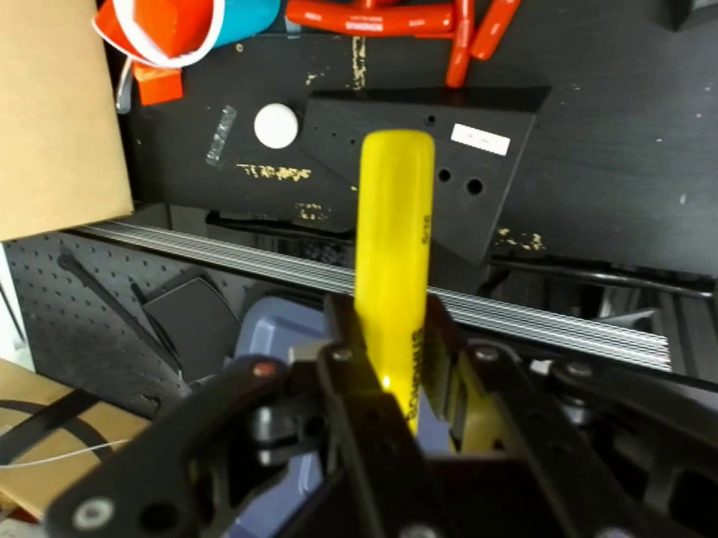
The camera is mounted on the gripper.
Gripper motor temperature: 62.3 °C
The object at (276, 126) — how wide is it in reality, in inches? 1.6 inches, roughly.
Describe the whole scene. A black mechanical gripper holds a yellow handle with dark lettering near the edge of a scuffed black surface. On that surface are red handles, a dark flat panel with holes, a round white object and a tipped-over blue and white container with orange-red items. Cardboard boxes are on the left, and a bluish-grey container sits below, partly hidden by the gripper.
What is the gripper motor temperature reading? 62.3 °C
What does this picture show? A black gripper is holding a yellow tool handle over a cluttered area with a worn black surface, red handles and cardboard boxes.
